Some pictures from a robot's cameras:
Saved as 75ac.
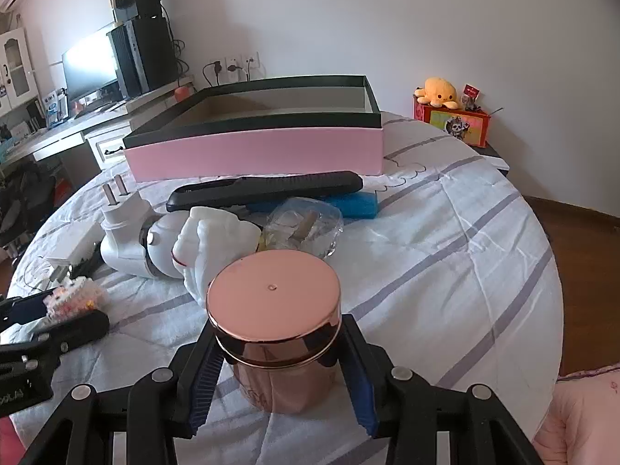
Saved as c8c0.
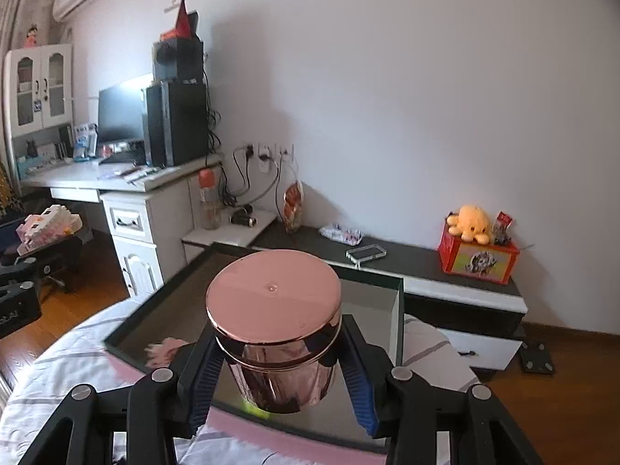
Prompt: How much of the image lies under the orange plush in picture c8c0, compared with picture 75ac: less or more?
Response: Less

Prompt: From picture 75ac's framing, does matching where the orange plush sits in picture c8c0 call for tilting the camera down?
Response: No

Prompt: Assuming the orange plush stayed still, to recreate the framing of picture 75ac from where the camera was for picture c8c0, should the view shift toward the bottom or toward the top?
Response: Toward the bottom

